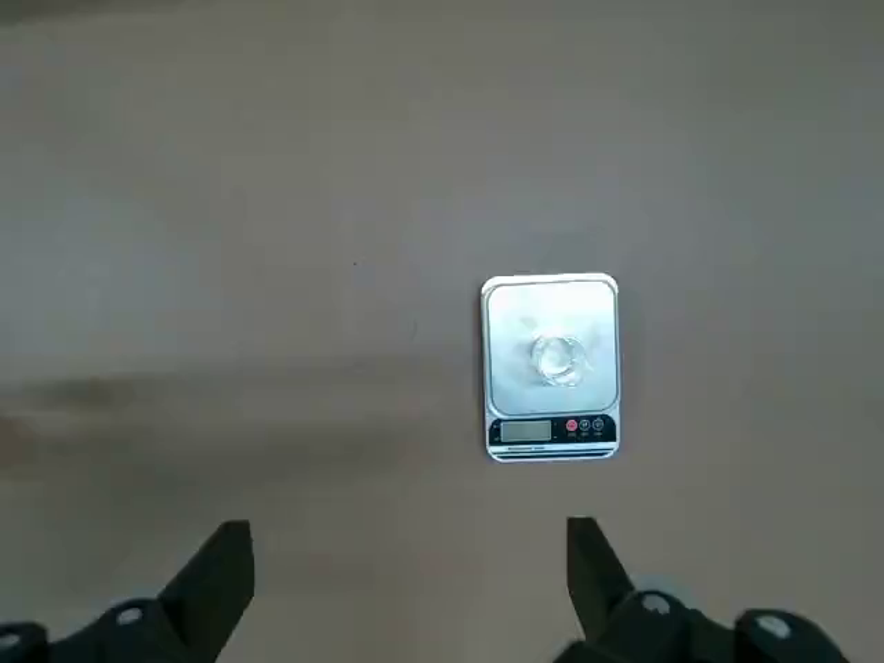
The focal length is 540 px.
From the tips of the fingers, how far forward along the approach axis is the scale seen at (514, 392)?
[A] 41.9cm
[B] 91.9cm
A
What side-to-side motion aligns the claw with the scale?
[A] 8.3cm to the left
[B] 8.3cm to the right
B
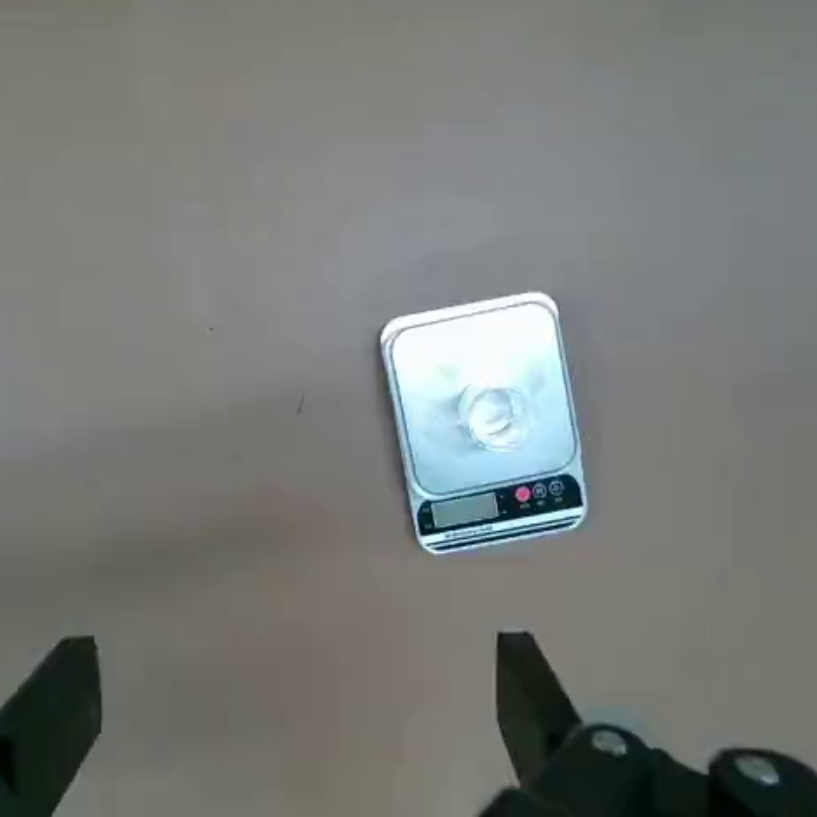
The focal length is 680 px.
From the tips of the fingers, how far forward along the approach axis is the scale seen at (482, 416)?
[A] 71.3cm
[B] 40.0cm
B
What side-to-side motion aligns the claw with the scale seen at (482, 416)?
[A] 12.3cm to the left
[B] 12.3cm to the right
B
